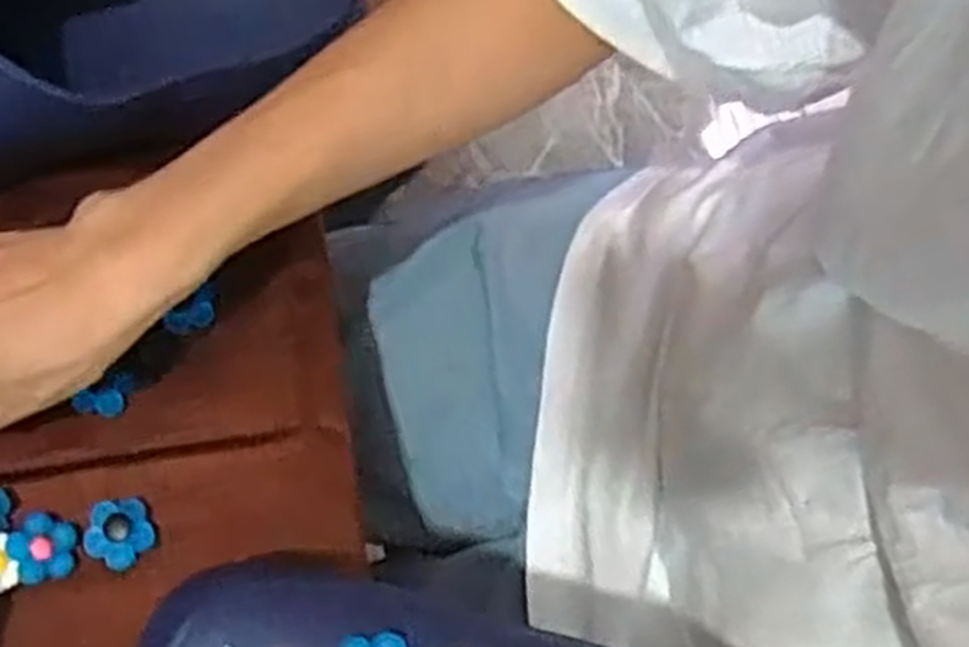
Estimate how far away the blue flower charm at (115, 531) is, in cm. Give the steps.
Edges: (81, 535), (158, 535)
Actual size ~ 2.8 cm
Size in pixels = 158 - 81 = 77 px
Focal length ~ 1050 px
Distance = focal length * actual size / size in pixels = 1050 * 2.8 / 77 = 38.2 cm
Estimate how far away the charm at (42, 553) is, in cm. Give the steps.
Edges: (40, 511), (40, 585)
Actual size ~ 2.7 cm
Size in pixels = 585 - 511 = 74 px
Distance = focal length * actual size / size in pixels = 1050 * 2.7 / 74 = 38.3 cm
